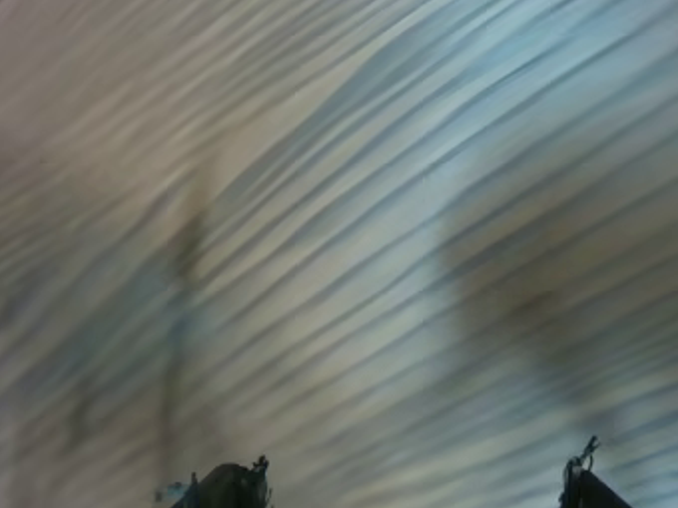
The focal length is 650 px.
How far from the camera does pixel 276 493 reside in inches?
8.91

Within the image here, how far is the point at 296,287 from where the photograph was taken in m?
0.212

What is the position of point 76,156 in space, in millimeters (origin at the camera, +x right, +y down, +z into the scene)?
(-88, -33, 233)

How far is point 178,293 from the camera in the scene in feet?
0.746

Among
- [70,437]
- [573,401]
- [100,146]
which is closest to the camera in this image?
[573,401]

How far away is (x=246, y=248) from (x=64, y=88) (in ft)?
0.274

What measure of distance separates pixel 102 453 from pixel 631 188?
0.678 feet

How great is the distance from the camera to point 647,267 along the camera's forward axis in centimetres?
17.2

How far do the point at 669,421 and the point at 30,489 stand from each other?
23.6 cm

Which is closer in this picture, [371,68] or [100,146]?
[371,68]

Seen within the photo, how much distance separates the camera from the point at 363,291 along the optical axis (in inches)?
8.01

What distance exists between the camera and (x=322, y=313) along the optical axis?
210mm

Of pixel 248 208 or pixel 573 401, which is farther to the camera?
pixel 248 208

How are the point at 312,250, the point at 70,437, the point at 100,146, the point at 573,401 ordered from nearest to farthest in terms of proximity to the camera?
the point at 573,401 < the point at 312,250 < the point at 100,146 < the point at 70,437

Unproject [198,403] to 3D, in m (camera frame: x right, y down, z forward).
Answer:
(-0.048, 0.052, 0.231)

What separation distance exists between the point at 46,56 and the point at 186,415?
131 mm

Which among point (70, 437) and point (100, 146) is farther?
point (70, 437)

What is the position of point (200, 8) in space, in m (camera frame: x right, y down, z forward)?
(-0.042, -0.076, 0.209)

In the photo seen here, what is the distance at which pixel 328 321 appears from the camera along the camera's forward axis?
8.24 inches

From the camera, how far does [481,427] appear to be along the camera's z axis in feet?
0.645

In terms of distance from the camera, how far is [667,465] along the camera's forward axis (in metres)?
0.178

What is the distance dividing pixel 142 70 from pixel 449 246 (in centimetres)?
11.5

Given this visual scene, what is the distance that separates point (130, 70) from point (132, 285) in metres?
0.072
